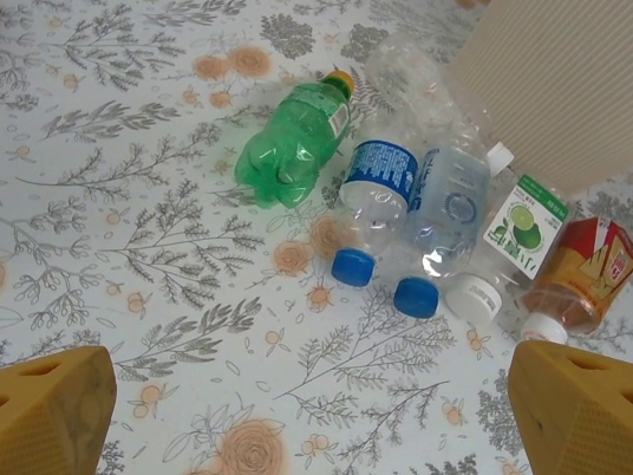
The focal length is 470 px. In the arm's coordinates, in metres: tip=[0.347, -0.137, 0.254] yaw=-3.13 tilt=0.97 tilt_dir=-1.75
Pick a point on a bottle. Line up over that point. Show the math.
Bottle: at (281, 158)
Going straight down, the gripper lands at: (216, 424)
Gap right in the image ~ 0.028 m
Gap up in the image ~ 0.171 m
Image right, in the arm's axes = (cos(yaw), sin(yaw)) = (cos(-3.13), sin(-3.13)) = (-1.000, -0.012)
Image up, in the arm's axes = (-sin(yaw), cos(yaw)) = (0.012, -1.000)
Move = gap right * image right + gap up * image up = 0.028 * (-1.000, -0.012) + 0.171 * (0.012, -1.000) = (-0.026, -0.171) m
New position = tip + move = (0.347, -0.137) + (-0.026, -0.171) = (0.321, -0.308) m
Length of the move = sqrt((-0.026)**2 + (-0.171)**2) = 0.173 m
Lined up before the move (within 0.02 m)? 0.173 >= 0.02, so no
